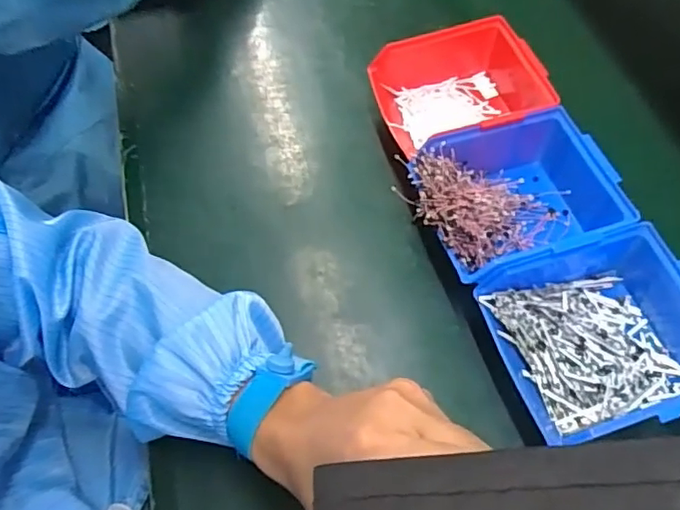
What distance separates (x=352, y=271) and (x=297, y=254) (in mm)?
49

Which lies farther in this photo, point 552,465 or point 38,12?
point 38,12

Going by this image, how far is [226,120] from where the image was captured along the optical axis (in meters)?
0.551

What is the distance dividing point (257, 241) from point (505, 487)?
0.349 m

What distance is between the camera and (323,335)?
441mm

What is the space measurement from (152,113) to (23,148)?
0.259 meters

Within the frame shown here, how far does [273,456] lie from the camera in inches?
12.06

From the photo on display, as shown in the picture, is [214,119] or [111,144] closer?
[214,119]

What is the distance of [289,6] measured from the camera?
630 mm

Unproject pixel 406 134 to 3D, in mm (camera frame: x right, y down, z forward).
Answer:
(61, -110, 508)

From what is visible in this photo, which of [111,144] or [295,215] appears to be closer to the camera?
[295,215]

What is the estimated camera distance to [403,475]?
0.165 meters

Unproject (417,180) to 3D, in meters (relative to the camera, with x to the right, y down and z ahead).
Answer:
(0.061, -0.059, 0.442)

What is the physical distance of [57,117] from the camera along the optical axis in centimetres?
74.7

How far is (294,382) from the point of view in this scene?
330mm

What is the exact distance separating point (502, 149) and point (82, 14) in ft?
1.193

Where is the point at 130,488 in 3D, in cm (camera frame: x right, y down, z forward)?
(-17.2, 19.1, 46.3)

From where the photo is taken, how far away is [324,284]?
18.09 inches

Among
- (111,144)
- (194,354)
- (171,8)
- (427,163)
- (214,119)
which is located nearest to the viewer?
(194,354)

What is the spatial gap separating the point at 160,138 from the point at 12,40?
146 mm

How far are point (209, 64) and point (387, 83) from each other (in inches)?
7.89

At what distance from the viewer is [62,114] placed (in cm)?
75.2

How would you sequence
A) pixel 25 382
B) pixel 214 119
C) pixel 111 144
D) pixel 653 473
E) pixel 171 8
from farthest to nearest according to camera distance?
pixel 111 144
pixel 171 8
pixel 214 119
pixel 25 382
pixel 653 473
